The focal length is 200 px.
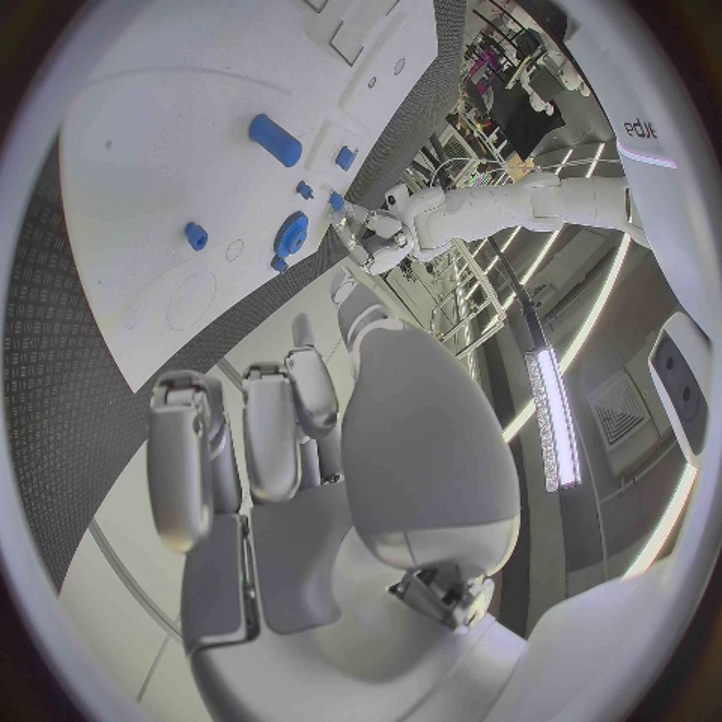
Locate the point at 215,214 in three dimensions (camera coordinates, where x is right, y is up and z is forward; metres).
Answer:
(-0.115, 0.097, 0.129)

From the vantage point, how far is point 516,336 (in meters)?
1.971

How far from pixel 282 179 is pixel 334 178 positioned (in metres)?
0.125

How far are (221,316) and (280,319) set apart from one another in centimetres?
102.8

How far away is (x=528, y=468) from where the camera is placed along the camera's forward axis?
130.9cm

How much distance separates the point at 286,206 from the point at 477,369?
2.329 metres

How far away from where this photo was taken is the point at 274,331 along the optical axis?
1194 mm

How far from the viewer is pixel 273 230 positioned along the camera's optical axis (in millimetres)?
229

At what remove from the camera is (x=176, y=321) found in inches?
6.46

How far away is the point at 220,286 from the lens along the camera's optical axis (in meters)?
0.205

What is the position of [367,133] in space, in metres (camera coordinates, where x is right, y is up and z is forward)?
(0.020, 0.265, 0.226)

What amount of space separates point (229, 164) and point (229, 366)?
1.100 metres

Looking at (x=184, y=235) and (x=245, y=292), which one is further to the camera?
(x=245, y=292)

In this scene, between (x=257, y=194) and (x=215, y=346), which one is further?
(x=215, y=346)

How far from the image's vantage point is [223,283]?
0.207 metres

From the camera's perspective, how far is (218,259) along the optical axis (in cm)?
17.2

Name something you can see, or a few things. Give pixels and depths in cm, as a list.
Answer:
- gear [291, 233]: 25.0 cm

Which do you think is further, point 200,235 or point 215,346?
point 215,346
